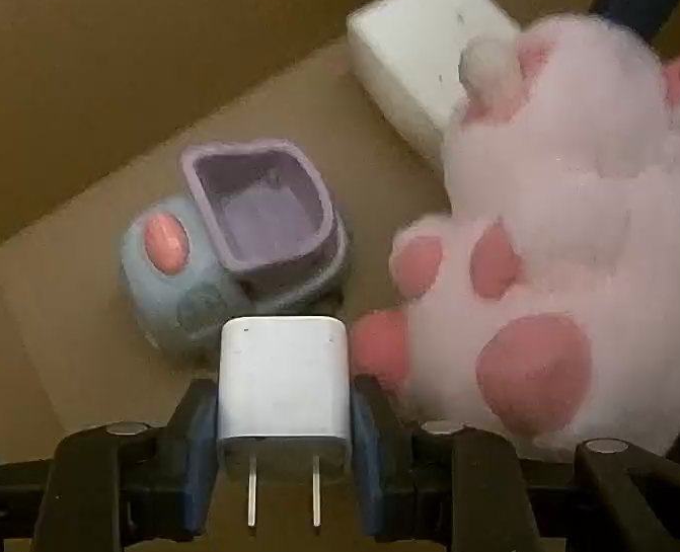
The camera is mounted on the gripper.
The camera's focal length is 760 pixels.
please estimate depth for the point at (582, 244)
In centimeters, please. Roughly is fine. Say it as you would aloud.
Thirteen centimetres
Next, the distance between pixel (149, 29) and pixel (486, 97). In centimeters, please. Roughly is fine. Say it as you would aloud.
Ten centimetres
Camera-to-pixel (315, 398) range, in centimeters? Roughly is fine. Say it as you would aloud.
Fourteen centimetres
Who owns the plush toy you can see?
I can't tell from the photo.
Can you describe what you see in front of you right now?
A white plug charger is between my gripper's dark fingers. Behind it, on a brown surface that looks like cardboard, are a blue-grey and purple toy vehicle and a pale pink plush toy. A white block-like object sits further back.
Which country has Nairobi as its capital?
Kenya
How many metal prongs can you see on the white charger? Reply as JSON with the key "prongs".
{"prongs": 2}
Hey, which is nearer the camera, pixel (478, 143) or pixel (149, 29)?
Pixel (478, 143)
